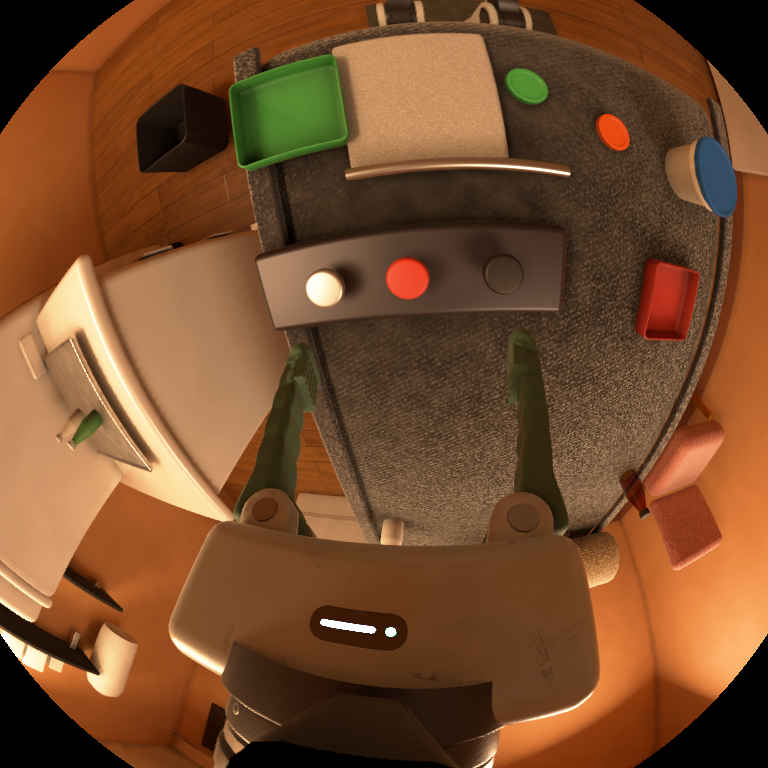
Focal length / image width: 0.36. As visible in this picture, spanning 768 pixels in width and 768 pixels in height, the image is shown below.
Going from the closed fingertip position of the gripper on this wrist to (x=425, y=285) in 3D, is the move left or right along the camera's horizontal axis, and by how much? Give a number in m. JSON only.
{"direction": "right", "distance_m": 0.025}

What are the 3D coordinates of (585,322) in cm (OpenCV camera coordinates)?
(28.7, -8.8, 31.4)

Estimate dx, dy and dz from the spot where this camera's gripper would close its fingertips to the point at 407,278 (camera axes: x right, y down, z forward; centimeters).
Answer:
(0.7, -8.7, 8.7)

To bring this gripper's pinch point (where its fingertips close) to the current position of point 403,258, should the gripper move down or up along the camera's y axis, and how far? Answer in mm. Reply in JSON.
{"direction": "up", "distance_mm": 105}

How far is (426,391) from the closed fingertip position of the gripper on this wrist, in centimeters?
24.6

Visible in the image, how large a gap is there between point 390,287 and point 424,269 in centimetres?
3.9

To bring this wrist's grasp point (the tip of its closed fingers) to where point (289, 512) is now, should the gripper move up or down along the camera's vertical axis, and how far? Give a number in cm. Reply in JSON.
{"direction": "down", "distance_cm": 5.7}

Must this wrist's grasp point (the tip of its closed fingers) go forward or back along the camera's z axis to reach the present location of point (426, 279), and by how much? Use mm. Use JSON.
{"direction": "forward", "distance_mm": 85}

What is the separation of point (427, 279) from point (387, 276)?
40 mm

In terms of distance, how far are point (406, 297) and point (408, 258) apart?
0.041 m

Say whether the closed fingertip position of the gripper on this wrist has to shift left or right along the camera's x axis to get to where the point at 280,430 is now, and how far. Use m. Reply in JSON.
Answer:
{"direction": "left", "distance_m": 0.061}

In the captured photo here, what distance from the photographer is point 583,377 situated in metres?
0.362

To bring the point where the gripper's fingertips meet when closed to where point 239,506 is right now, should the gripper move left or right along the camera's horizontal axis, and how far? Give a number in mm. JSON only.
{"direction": "left", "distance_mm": 66}

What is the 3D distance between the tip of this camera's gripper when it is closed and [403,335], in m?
0.199

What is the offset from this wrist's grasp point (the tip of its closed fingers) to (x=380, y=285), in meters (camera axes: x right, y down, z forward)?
(-0.020, -0.093, 0.124)

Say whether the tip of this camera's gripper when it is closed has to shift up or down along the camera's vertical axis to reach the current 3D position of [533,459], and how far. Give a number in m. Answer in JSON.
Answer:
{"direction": "down", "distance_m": 0.044}

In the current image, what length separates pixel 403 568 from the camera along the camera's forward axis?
0.048 meters

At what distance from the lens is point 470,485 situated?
535 millimetres

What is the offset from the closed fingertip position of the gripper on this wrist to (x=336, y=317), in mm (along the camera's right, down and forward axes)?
(-75, -63, 152)

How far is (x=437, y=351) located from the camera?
1.231ft
